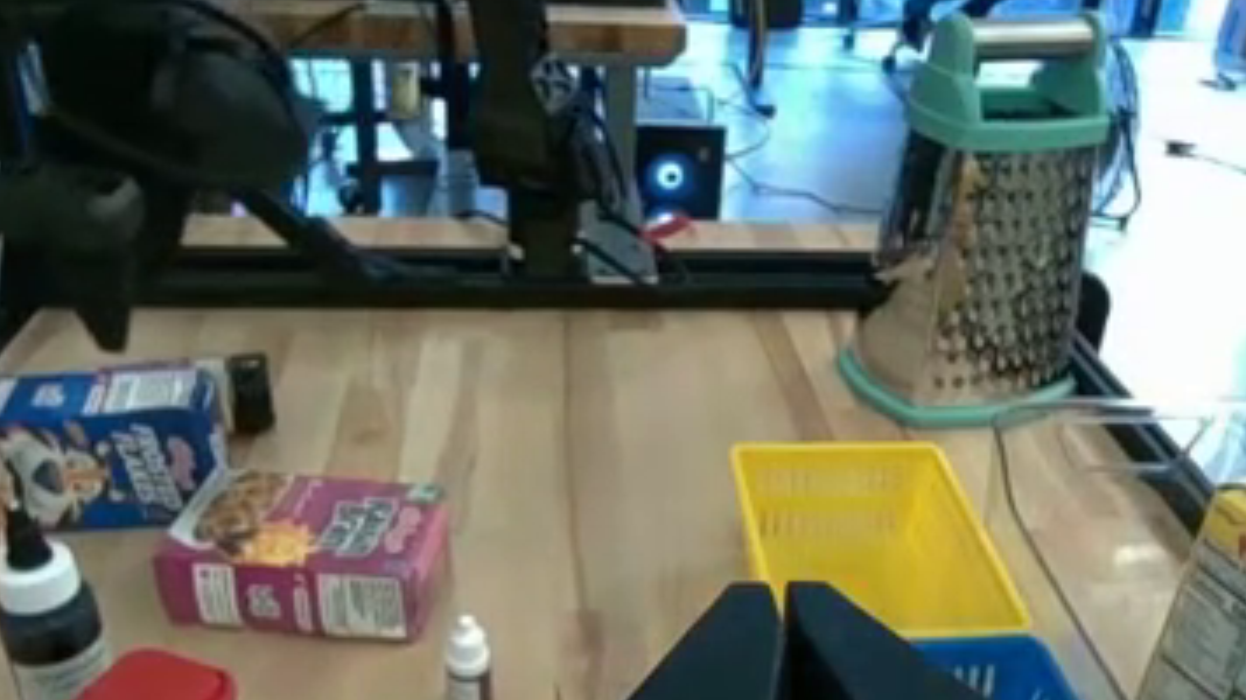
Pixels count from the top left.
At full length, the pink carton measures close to 13 centimeters.
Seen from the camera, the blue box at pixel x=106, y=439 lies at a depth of 56 centimeters.
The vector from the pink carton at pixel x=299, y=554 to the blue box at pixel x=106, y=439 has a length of 13 centimeters.
